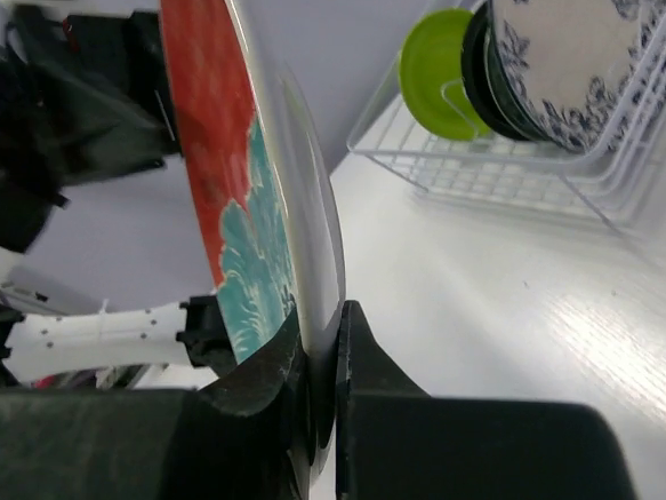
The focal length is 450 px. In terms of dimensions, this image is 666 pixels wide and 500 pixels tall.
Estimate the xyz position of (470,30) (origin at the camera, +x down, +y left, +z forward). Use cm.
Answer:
(-20.6, -12.9, 41.5)

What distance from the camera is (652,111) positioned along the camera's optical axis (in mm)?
390

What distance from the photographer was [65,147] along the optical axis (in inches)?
10.49

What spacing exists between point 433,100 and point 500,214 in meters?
0.154

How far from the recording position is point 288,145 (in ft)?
0.349

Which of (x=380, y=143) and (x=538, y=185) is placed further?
(x=380, y=143)

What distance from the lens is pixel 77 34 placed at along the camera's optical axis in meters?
0.278

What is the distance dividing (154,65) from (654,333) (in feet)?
1.319

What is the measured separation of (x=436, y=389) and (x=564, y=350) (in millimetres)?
126

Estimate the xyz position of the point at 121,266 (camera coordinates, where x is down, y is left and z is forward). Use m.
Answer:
(0.028, 0.370, 0.794)

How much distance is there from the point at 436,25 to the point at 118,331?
505mm

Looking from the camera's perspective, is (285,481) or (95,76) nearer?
(285,481)

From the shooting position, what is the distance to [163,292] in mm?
846

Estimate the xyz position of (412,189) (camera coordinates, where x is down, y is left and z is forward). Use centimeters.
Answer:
(-8.1, -10.8, 60.2)

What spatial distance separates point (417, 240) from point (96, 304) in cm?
60.3

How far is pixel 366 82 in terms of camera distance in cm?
76.5

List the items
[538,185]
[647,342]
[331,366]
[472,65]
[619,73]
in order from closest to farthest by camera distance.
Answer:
[331,366] < [647,342] < [619,73] < [472,65] < [538,185]

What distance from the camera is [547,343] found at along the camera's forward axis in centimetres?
37.5

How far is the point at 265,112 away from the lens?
4.15 inches

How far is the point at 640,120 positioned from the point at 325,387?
434 mm

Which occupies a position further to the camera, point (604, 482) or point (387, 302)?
point (387, 302)

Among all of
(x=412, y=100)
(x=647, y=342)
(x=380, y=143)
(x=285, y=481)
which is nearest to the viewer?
(x=285, y=481)

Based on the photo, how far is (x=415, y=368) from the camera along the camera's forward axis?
46.2cm
